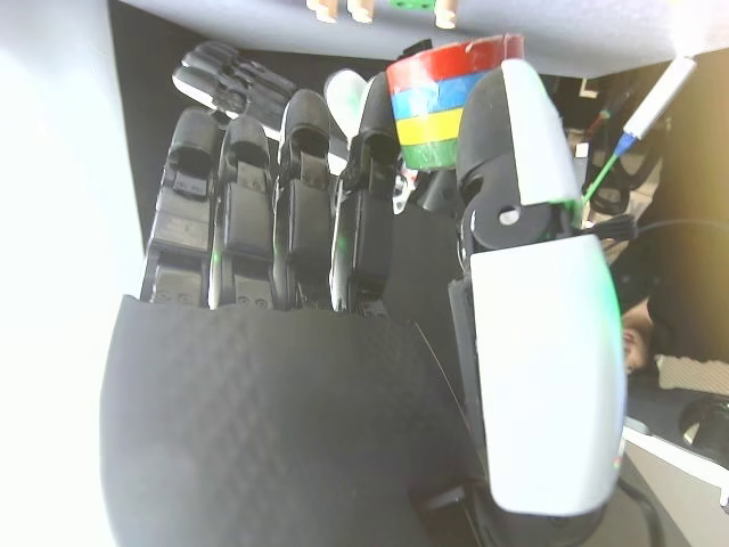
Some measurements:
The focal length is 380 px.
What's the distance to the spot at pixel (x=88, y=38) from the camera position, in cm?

Somewhere near 39.0 centimeters.

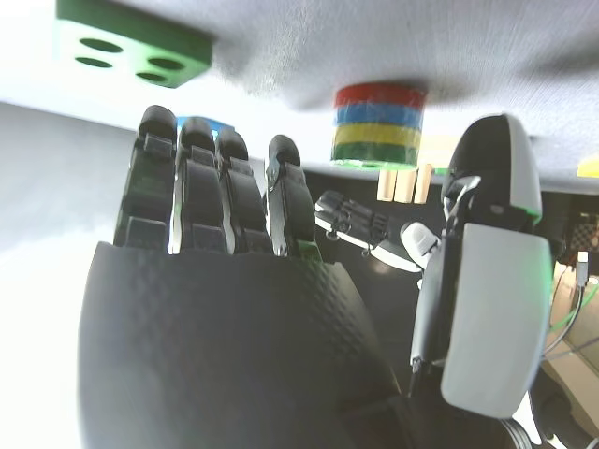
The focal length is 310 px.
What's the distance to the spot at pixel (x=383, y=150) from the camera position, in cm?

Somewhere near 14.4 centimeters.

